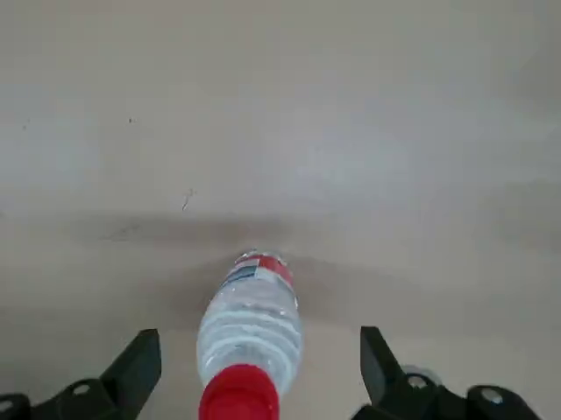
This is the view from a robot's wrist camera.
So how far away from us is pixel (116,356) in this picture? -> 351 mm.
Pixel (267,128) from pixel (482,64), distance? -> 221 mm.
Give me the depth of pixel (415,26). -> 330 mm.
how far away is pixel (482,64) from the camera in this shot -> 331 mm.
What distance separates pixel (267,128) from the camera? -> 336 mm.
